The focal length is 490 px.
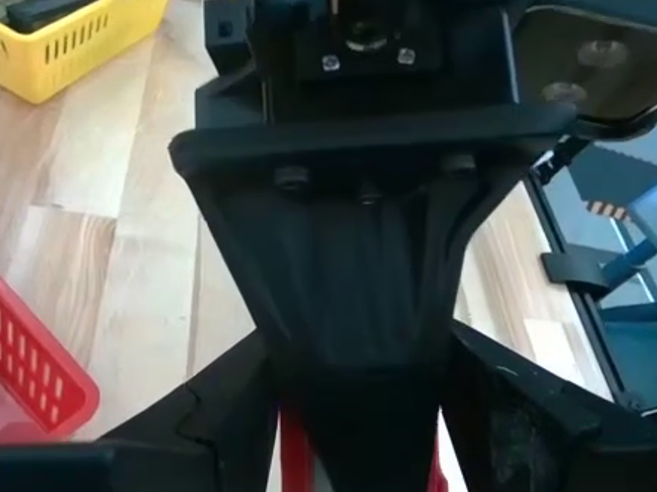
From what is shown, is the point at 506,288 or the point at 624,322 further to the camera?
the point at 624,322

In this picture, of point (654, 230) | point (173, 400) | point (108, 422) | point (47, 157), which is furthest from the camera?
point (654, 230)

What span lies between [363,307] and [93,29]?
289 mm

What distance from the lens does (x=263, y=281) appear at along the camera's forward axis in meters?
0.08

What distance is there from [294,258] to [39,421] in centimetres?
17.5

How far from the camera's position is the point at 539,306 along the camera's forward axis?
34.6 cm

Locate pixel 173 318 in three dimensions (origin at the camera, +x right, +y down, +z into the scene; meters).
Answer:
(-0.078, 0.037, 0.243)

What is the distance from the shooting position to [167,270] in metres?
0.26

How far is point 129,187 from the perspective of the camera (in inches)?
10.95

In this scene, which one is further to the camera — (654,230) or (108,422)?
(654,230)

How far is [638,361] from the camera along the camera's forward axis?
0.67 m

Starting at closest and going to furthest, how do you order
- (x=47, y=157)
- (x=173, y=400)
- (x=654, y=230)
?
(x=173, y=400) < (x=47, y=157) < (x=654, y=230)

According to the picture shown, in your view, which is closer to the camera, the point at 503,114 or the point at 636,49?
the point at 503,114

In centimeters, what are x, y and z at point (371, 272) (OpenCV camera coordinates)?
(0.7, 0.4, 8.1)

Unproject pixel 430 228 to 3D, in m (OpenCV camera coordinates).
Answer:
(0.017, -0.003, 0.079)

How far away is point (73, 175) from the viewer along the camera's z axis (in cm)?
26.9

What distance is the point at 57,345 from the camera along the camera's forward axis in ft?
0.53

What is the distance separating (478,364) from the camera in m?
0.08

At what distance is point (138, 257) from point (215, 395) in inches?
8.07

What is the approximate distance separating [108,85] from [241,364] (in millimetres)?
300

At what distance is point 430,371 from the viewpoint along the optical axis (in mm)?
82

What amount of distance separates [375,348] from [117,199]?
23.2 centimetres

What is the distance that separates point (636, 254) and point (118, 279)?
861 millimetres
